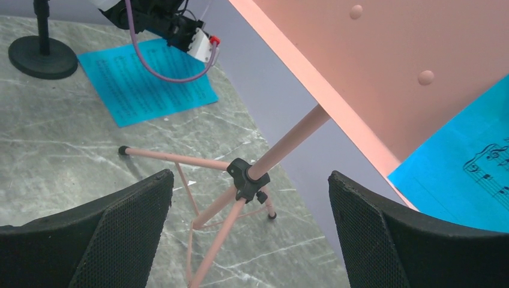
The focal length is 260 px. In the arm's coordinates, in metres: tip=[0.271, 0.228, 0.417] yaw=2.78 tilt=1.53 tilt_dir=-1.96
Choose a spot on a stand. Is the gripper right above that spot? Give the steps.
Stand: at (249, 175)
Spot straight below the gripper: (129, 282)
Error right in the picture ~ 0.084 m
Error up in the picture ~ 0.101 m
Picture right, in the arm's axes = (cos(yaw), sin(yaw)) = (cos(2.78), sin(2.78)) = (-0.935, 0.354)
Picture up, in the arm's axes = (-sin(yaw), cos(yaw)) = (-0.354, -0.935)
Move = error right * picture right + error up * picture up = 0.084 * (-0.935, 0.354) + 0.101 * (-0.354, -0.935) = (-0.114, -0.065) m
Target = tip + move = (0.271, 0.228) + (-0.114, -0.065) = (0.157, 0.163) m
Length of the move = sqrt((-0.114)**2 + (-0.065)**2) = 0.131 m
Lined up (within 0.02 m)? 0.131 >= 0.02, so no
